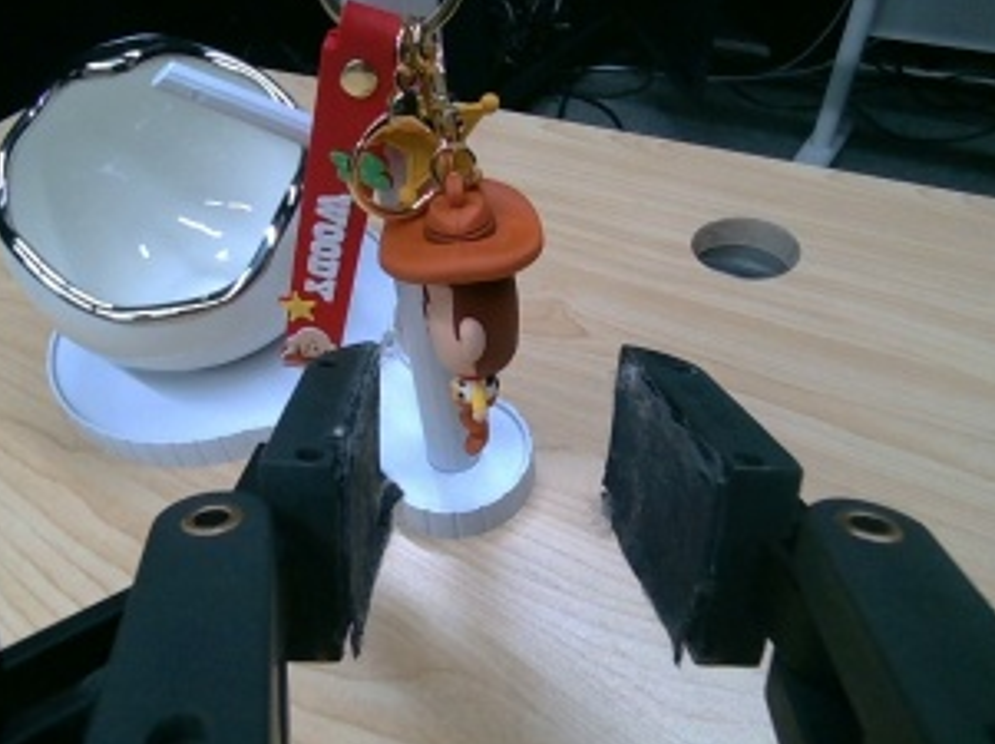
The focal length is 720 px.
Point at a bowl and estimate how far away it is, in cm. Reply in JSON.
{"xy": [143, 183], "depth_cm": 32.8}
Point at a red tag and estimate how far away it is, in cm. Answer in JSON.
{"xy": [358, 44], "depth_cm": 14.5}
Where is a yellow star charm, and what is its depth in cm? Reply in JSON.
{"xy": [302, 305], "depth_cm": 19.2}
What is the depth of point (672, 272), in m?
0.344
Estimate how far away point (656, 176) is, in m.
0.401
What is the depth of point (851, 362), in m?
0.294
